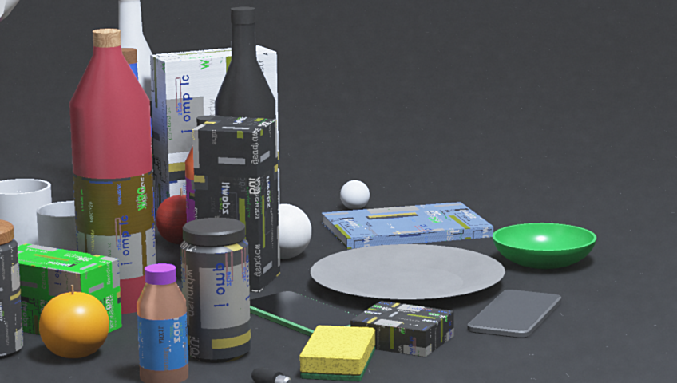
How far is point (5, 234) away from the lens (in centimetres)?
181.1

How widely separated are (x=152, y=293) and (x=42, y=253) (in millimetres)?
244

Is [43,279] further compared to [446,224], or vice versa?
[446,224]

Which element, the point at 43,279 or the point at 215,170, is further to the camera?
the point at 215,170

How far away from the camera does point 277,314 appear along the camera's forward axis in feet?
6.379

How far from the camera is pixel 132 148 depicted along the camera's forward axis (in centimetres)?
194.5

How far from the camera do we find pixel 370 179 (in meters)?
2.589

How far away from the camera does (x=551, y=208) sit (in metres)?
2.413

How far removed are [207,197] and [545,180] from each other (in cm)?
69.3

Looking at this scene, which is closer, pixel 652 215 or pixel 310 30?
pixel 652 215

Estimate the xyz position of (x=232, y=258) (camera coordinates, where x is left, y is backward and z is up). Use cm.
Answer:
(10.6, -179.1, -6.7)

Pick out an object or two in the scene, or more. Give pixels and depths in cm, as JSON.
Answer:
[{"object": "book", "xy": [406, 225], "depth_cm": 228.3}, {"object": "jar", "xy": [216, 289], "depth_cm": 179.3}]

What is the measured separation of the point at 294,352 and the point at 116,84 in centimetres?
35.4

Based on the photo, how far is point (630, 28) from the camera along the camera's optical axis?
3967mm

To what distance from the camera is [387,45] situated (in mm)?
3781

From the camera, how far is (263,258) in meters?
2.060

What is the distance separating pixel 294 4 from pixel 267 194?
239.8cm

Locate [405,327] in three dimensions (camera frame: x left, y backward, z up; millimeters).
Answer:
(-68, -1829, -140)
